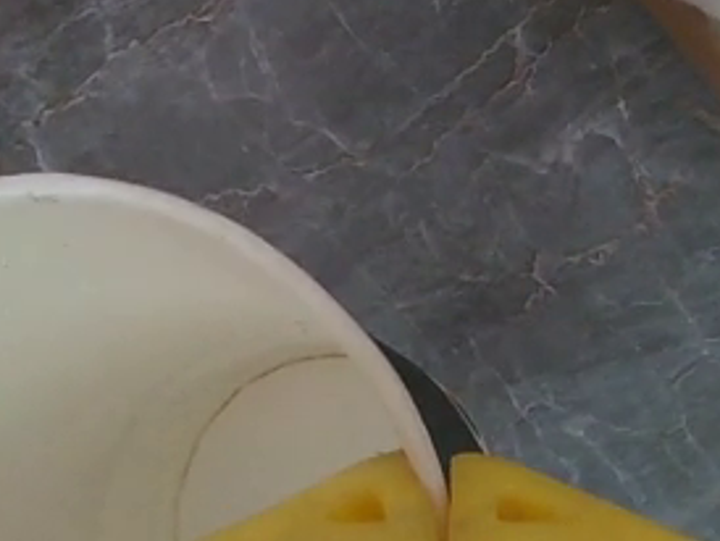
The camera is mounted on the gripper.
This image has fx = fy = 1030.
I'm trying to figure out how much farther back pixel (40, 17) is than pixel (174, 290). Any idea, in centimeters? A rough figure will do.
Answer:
16
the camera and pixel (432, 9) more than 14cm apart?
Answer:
Yes.
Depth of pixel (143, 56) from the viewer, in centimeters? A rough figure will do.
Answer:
28
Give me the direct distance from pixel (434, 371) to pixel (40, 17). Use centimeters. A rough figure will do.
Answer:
15
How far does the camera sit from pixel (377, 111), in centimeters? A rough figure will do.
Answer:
26
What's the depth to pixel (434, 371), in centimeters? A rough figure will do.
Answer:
26
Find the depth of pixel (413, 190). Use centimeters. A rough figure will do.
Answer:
26
